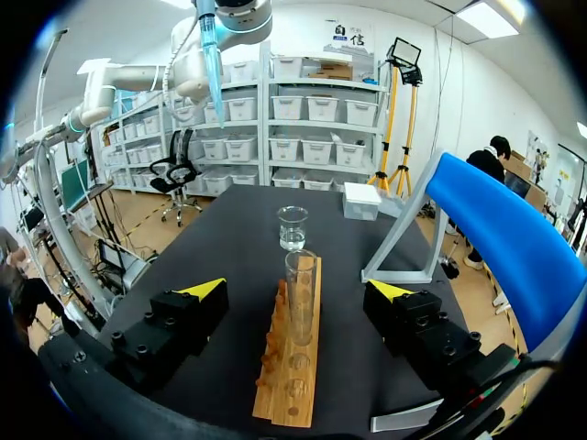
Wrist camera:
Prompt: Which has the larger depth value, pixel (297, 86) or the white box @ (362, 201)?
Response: pixel (297, 86)

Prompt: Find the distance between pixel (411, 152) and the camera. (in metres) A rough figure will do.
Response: 2.0

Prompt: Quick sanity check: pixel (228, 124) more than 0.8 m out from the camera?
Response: yes

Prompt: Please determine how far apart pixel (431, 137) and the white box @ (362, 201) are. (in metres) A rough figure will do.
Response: 2.2

